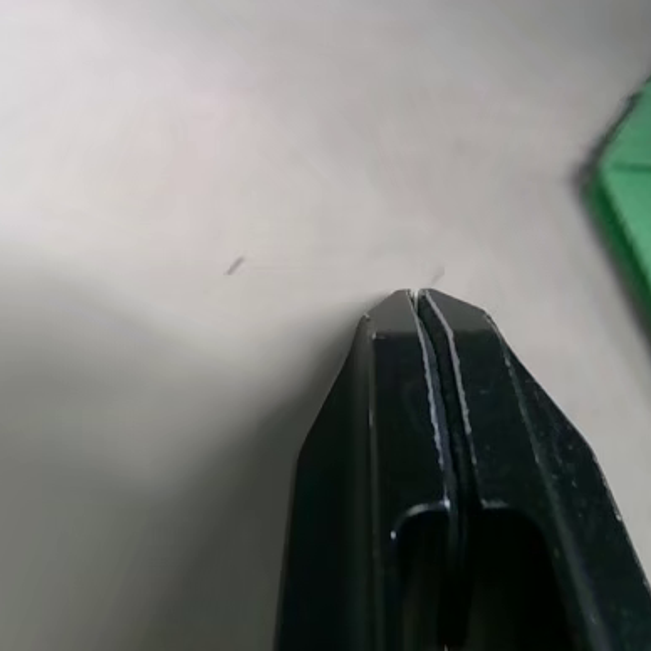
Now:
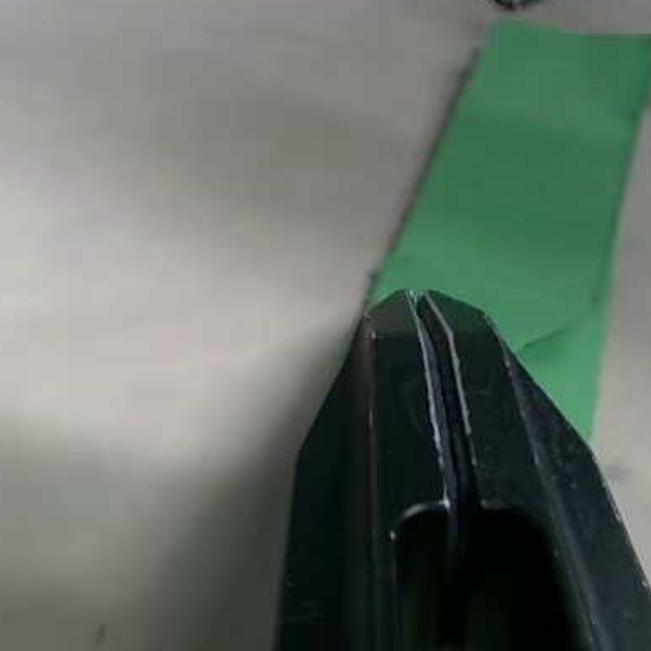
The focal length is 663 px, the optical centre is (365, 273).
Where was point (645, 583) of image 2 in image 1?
on the gripper
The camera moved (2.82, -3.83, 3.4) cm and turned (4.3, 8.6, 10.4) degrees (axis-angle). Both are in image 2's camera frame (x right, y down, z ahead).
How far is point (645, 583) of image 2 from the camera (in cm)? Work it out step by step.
Same point in image 1: it moves with the camera, so can't triangulate
Depth: about 5.6 cm
